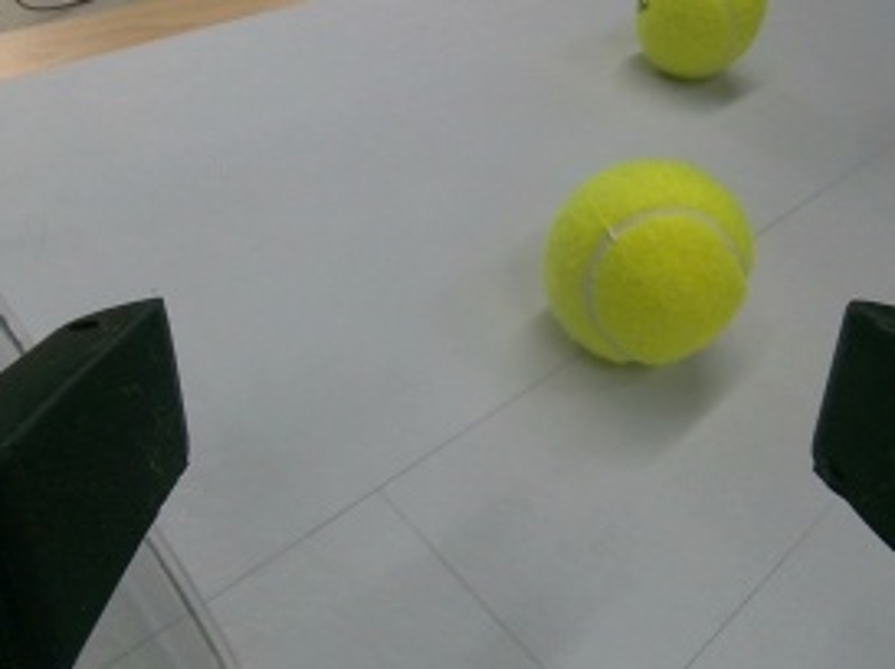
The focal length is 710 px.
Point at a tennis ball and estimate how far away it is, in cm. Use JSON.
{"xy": [650, 247], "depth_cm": 20.4}
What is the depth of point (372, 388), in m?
0.232
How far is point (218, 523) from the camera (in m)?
0.195
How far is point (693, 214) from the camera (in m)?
0.206
